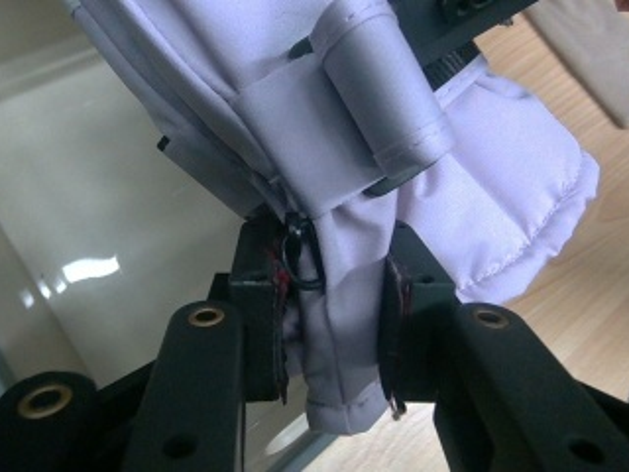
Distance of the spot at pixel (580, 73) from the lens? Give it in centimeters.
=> 35.6 cm
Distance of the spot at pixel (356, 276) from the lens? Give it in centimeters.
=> 8.7 cm
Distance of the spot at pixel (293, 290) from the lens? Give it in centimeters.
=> 8.9 cm
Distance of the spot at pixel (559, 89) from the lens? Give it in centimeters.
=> 34.4 cm
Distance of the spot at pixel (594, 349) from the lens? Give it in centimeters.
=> 27.2 cm
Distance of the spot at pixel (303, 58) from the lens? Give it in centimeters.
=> 7.4 cm
